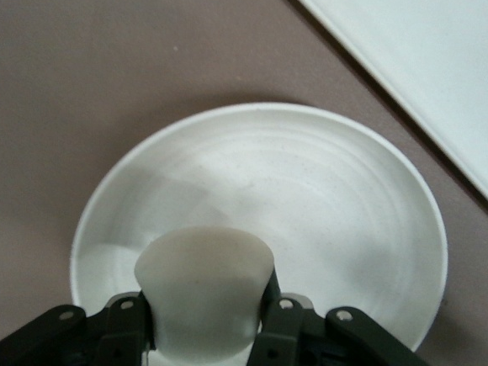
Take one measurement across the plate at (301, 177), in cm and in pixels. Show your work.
True size ~ 17.9 cm
Opposite edges: (90, 197), (445, 236)
Apparent size = sqrt((445 - 90)**2 + (236 - 197)**2) = 357 px
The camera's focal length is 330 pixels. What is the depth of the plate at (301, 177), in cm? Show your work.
Depth = focal length * true size / apparent size = 330 * 17.9 / 357 = 16.5 cm
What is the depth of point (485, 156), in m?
0.177
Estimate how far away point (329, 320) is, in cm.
11.2
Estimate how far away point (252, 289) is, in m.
0.118
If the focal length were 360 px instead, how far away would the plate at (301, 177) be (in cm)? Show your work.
Depth = focal length * true size / apparent size = 360 * 17.9 / 357 = 18.1 cm
